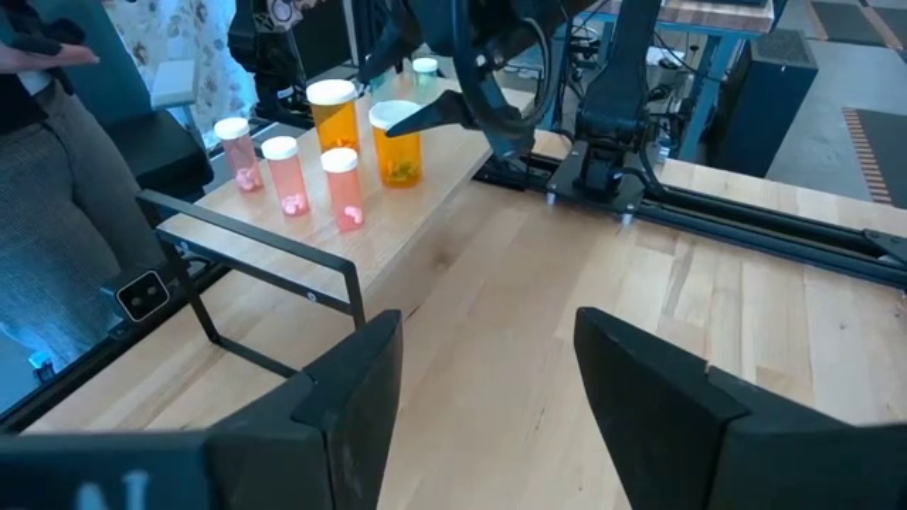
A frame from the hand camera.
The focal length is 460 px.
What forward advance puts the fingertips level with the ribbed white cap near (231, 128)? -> 29.4 centimeters
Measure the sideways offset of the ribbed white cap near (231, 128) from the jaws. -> 19.2 centimeters to the left
